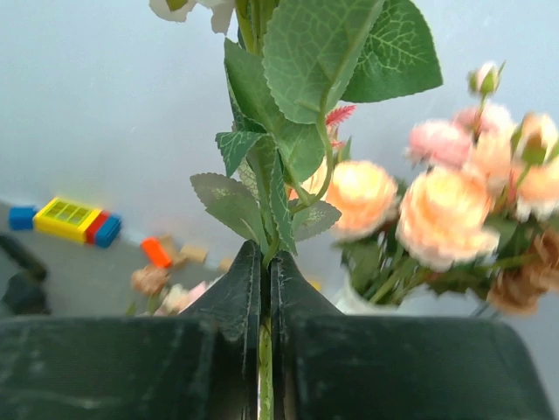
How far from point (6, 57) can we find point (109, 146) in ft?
0.66

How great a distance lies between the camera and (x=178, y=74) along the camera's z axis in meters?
0.56

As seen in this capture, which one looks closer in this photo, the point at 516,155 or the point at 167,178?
the point at 516,155

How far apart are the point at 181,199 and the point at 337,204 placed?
15.91 inches

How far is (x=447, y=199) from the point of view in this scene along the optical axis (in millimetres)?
279

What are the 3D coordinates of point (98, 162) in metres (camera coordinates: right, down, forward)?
(-0.328, -0.086, 0.676)

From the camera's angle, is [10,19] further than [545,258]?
Yes

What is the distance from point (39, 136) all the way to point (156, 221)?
25.3 cm

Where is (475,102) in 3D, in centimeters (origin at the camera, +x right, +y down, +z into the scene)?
(26.4, -14.4, 51.0)

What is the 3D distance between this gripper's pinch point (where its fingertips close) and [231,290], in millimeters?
54

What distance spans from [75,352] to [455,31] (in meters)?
0.55

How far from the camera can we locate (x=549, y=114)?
503 mm

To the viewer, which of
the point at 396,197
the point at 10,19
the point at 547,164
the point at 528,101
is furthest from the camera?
the point at 10,19

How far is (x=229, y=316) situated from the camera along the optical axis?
79mm

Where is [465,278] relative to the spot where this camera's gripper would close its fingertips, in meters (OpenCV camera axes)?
(0.169, 0.043, 0.184)

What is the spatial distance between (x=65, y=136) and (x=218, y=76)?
31.2 cm

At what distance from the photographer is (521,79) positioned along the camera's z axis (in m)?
0.49

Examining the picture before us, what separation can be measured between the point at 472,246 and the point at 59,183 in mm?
720

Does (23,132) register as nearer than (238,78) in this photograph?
No

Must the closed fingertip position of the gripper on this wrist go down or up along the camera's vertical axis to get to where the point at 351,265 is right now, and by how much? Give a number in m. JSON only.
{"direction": "down", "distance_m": 0.045}

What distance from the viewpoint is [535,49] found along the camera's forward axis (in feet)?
1.53

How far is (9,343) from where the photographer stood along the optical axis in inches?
1.28

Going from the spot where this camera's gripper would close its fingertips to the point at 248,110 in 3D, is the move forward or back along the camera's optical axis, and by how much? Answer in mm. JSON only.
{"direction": "back", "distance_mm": 34}

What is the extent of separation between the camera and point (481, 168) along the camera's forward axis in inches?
10.80

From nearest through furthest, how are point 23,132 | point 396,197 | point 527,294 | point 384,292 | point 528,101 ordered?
point 527,294 < point 396,197 < point 384,292 < point 528,101 < point 23,132

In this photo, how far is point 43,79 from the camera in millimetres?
600

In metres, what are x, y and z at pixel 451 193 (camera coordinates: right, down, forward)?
(0.127, -0.012, 0.280)
